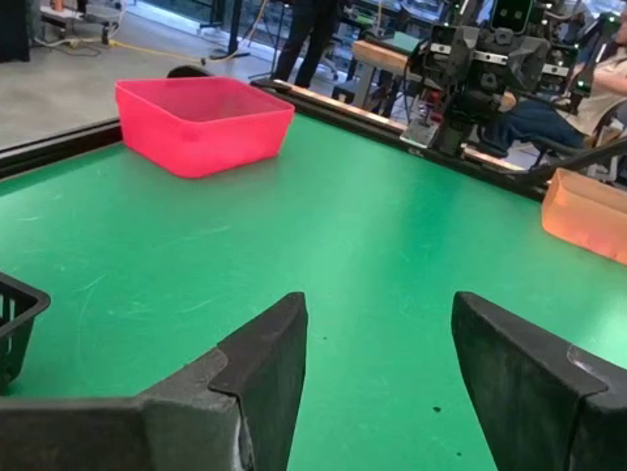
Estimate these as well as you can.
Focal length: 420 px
<question>what depth is the surface at [405, 237] at
Use a full sentence.</question>
<answer>The z-distance from the camera to the surface at [405, 237] is 0.467 m.</answer>
<question>What's the z-distance of the surface at [562, 71] from the camera? Tell me briefly.</question>
<answer>The surface at [562, 71] sits 0.494 m from the camera.</answer>
<question>From the camera, how far is the surface at [374, 87]? Use a full sentence.</question>
<answer>From where the picture was taken, the surface at [374, 87] is about 1.909 m away.</answer>
<question>closest to cam between the surface at [126, 185] and the surface at [118, 63]? Use a full sentence.</question>
<answer>Comparing the surface at [126, 185] and the surface at [118, 63], the smaller distance from the camera belongs to the surface at [126, 185].</answer>
